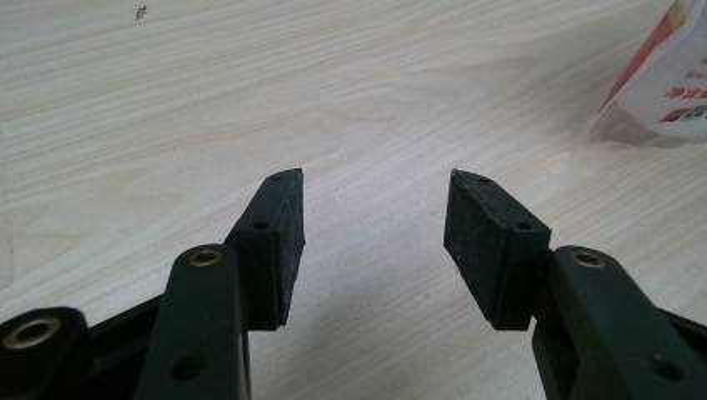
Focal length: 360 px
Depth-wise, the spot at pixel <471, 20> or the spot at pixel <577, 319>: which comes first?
the spot at pixel <577, 319>
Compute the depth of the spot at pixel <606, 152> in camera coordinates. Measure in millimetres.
172 millimetres
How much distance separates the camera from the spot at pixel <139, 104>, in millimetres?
180 millimetres
